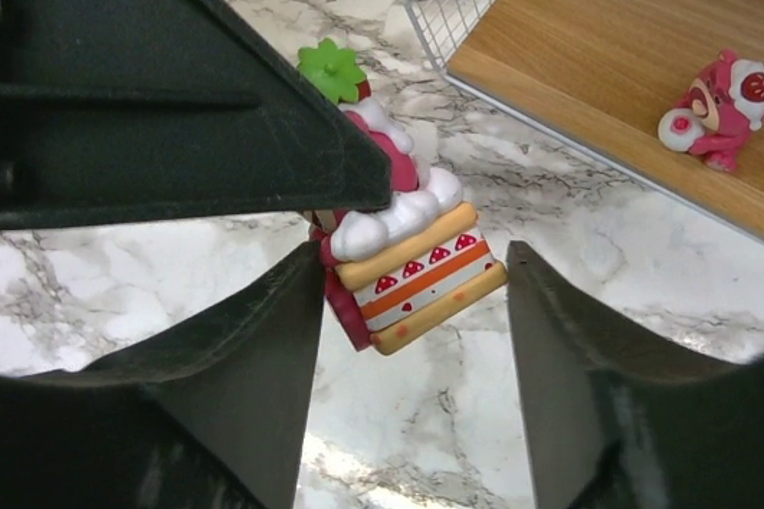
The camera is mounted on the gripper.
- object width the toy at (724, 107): 35 millimetres
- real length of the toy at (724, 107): 54 millimetres
